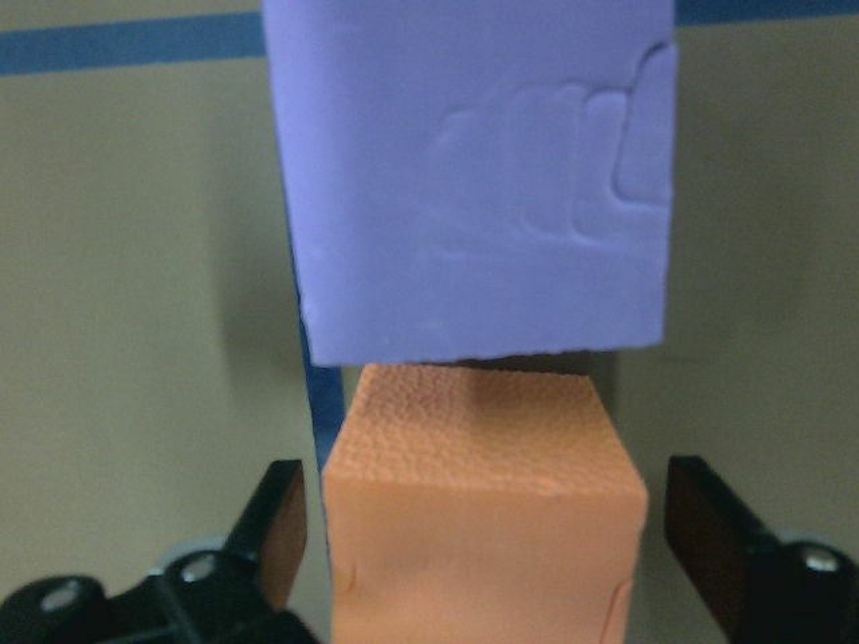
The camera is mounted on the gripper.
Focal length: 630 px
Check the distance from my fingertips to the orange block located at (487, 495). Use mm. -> The orange block located at (487, 495) is 47 millimetres away.
